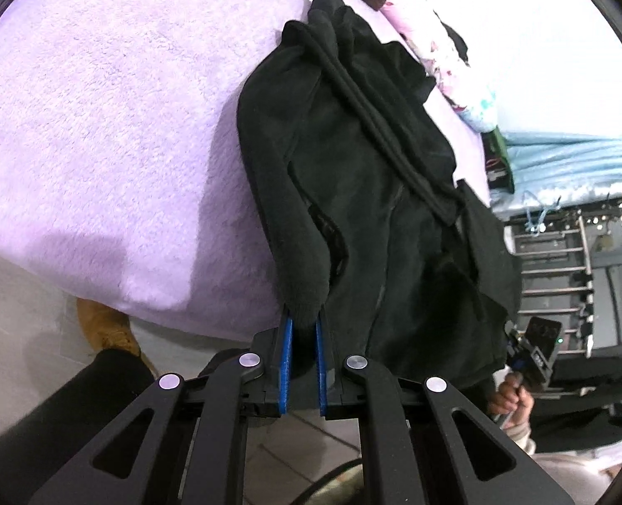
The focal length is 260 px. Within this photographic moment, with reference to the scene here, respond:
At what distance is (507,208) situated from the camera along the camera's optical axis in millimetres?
1270

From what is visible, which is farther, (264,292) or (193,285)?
(264,292)

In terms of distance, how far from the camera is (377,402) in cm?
6.0

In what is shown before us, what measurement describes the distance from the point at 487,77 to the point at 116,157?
1862 millimetres

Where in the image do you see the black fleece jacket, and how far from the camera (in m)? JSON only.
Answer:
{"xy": [373, 182], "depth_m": 0.325}

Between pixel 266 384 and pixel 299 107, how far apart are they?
24.3 cm

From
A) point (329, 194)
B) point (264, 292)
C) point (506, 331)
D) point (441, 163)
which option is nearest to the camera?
point (264, 292)

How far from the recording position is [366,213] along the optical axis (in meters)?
0.31

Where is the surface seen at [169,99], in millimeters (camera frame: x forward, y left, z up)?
(150, 108, 119)

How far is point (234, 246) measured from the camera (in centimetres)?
19.0

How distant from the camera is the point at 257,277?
0.21 m

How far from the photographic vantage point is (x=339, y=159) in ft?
0.90

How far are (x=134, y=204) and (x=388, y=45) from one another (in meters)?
0.61

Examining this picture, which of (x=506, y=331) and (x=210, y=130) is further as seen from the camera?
(x=506, y=331)

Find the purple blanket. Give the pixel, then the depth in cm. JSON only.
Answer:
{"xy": [99, 128], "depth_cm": 11.5}

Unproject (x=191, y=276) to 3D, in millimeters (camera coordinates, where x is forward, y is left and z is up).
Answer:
(174, 88, -17)

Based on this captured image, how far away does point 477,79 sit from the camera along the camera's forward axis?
0.89 meters

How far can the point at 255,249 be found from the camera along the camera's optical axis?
0.20 meters

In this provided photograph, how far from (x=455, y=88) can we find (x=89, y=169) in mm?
1327
